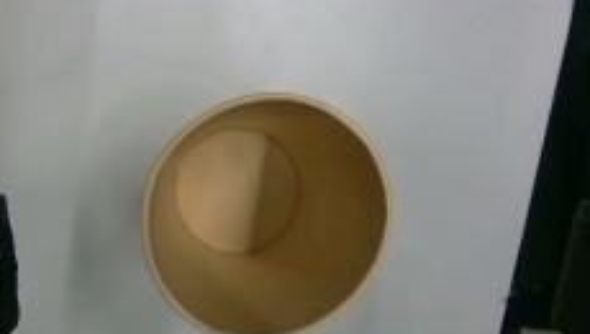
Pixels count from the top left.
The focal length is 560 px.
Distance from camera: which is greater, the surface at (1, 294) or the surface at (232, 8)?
The surface at (232, 8).
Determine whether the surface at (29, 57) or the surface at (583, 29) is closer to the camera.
The surface at (29, 57).
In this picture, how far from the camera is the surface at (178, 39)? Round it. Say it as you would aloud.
Twenty-three centimetres.
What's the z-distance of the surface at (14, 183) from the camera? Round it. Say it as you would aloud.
Twenty-two centimetres.
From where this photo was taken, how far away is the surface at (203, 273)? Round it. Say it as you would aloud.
Twenty centimetres.
